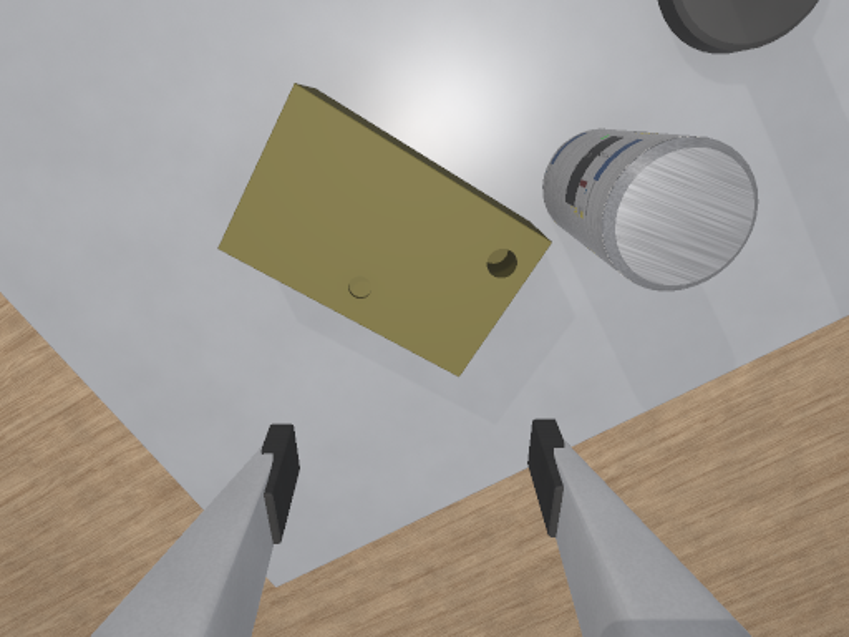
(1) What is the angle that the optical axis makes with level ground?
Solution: Roughly 69°.
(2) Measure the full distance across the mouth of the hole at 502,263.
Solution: Roughly 1.7cm.
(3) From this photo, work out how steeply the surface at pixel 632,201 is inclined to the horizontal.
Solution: Roughly 1°.
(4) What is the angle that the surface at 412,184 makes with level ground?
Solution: Roughly 0°.
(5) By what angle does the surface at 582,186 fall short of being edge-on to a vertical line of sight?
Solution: Roughly 0°.
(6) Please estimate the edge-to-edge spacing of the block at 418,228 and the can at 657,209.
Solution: Roughly 1.2cm.
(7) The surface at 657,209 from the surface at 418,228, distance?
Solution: Roughly 11.9cm.
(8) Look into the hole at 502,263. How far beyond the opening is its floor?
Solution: Roughly 3.1cm.
